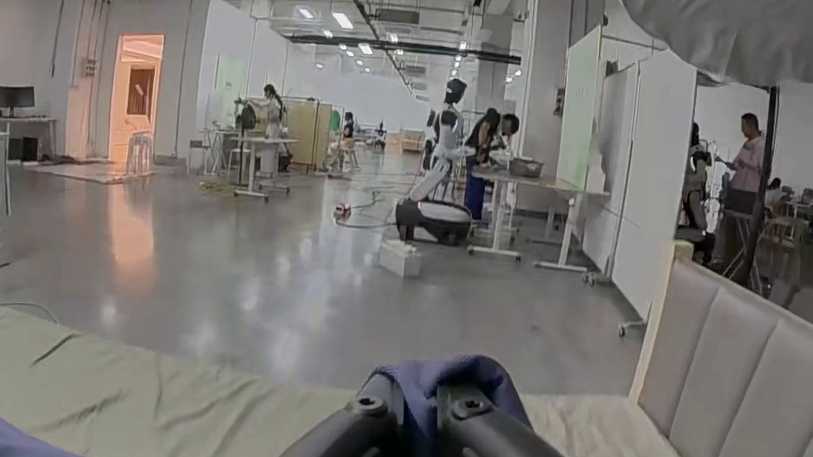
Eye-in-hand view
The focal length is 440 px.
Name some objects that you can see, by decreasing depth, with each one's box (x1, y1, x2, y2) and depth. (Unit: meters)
1. white whiteboard: [556, 27, 602, 188], 3.860 m
2. white box: [379, 239, 421, 278], 3.059 m
3. white whiteboard: [582, 50, 696, 319], 2.799 m

